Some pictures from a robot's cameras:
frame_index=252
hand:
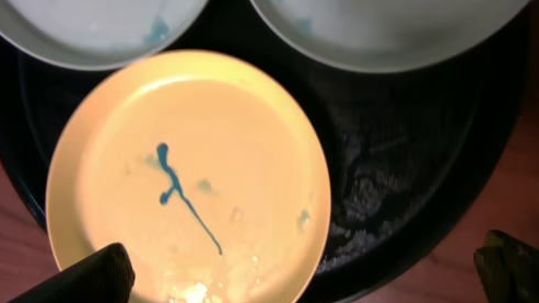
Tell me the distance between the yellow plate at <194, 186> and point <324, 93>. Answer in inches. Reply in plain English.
Best guess: 4 inches.
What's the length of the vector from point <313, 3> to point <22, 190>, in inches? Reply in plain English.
Estimated: 9 inches.
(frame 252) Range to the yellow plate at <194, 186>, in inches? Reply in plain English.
Depth: 9 inches.
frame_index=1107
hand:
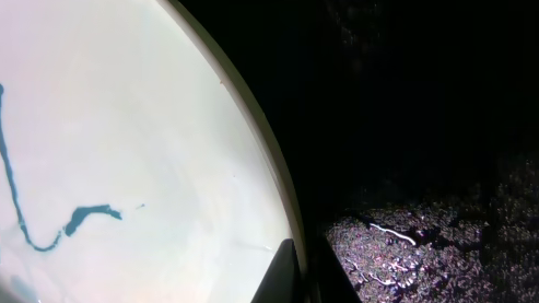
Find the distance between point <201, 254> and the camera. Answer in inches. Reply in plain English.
It's 5 inches away.
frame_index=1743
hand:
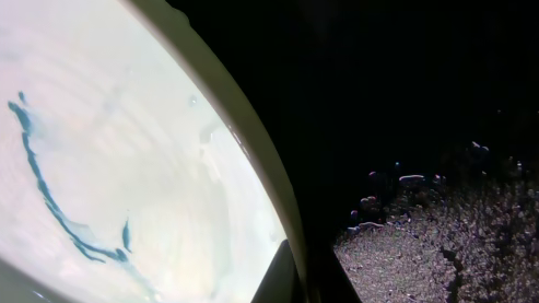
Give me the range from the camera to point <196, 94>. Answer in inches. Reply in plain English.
That's 4 inches.
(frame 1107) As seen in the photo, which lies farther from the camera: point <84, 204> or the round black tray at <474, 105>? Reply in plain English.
I'd go with point <84, 204>.
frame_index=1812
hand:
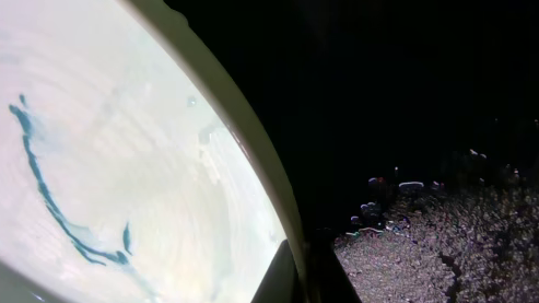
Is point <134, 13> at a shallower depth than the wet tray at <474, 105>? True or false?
False.
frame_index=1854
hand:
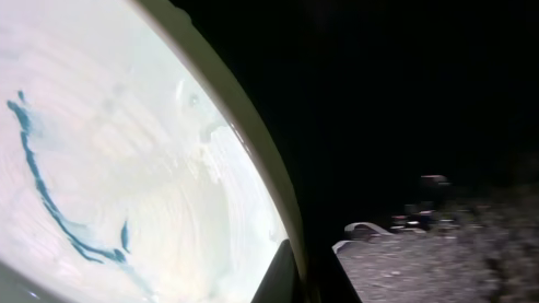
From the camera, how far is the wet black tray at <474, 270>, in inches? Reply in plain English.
Around 4 inches.
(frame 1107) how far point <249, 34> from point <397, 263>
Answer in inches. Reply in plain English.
~3 inches
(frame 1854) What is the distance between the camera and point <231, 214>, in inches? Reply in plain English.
Its depth is about 5 inches.
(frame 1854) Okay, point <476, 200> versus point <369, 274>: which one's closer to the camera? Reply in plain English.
Should be point <476, 200>.
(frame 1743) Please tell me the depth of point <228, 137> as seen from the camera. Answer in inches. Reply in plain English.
It's about 4 inches away.
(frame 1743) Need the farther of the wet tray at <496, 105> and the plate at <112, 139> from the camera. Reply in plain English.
My answer is the plate.
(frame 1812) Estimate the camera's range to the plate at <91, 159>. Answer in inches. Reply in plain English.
Roughly 5 inches.
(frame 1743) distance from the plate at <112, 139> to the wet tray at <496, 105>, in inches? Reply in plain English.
Approximately 4 inches.
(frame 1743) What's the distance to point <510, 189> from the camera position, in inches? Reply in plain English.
3 inches, roughly.
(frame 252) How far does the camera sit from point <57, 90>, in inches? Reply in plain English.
About 11 inches from the camera.
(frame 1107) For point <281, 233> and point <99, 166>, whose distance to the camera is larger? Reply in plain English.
Point <99, 166> is the farther one.
